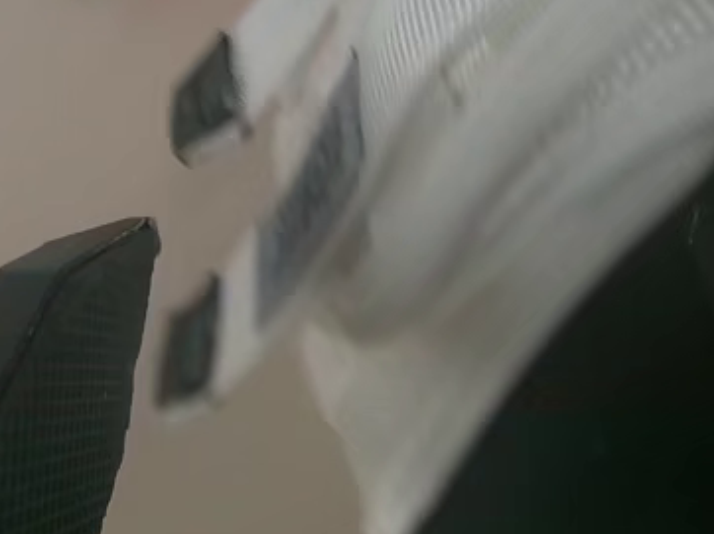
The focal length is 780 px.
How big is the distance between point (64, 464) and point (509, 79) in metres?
0.060

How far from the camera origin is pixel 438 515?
128mm

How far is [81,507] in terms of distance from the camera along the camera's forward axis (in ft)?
0.250

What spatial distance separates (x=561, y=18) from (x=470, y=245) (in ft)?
0.090

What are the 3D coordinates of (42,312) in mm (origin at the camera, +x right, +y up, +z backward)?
(-28, -4, -70)

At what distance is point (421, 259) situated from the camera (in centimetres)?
9.4

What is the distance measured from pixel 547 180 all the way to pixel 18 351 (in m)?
0.055

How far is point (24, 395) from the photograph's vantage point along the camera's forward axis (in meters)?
0.065

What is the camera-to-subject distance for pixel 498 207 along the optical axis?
0.088 meters

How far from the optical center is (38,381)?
0.067 meters

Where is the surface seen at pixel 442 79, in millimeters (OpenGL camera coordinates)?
(10, 23, -92)

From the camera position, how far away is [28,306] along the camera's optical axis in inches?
2.76

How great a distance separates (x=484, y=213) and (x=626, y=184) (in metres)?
0.016

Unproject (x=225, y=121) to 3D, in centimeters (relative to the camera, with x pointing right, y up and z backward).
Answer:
(-2.6, 3.0, -15.5)

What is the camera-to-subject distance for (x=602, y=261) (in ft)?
0.279

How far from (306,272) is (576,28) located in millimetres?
49

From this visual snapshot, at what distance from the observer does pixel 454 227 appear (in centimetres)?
9.0
